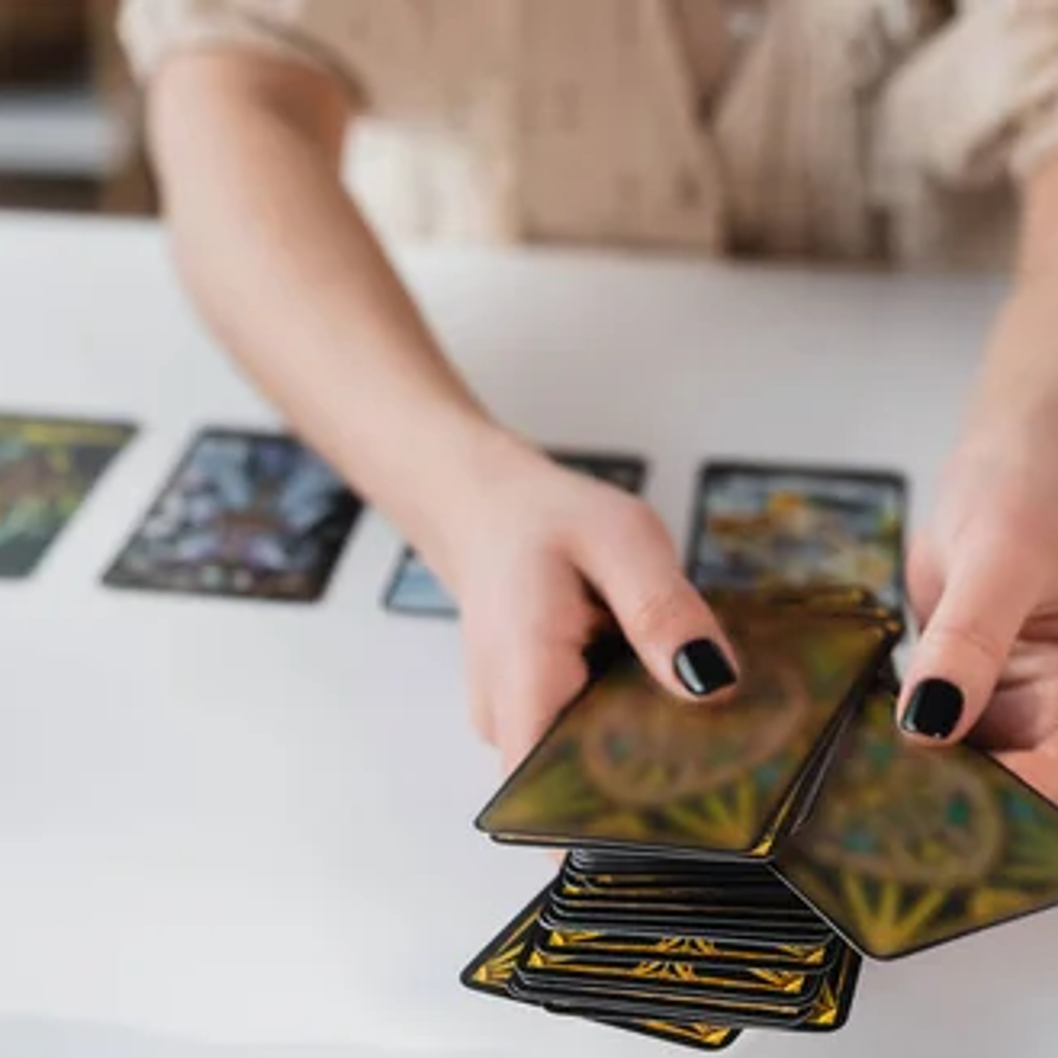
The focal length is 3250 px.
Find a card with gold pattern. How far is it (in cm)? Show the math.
Location: (693, 744)
Edges: (493, 837), (892, 638)
Span in pixels = sqrt((892 - 493)^2 + (837 - 638)^2) = 446 px
Real span: about 10.6 cm
Depth = focal length * real span / span in pixels = 3250 * 10.6 / 446 = 77.2 cm
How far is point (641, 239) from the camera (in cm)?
110.7
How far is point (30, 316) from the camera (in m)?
1.047
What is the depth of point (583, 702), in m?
0.797
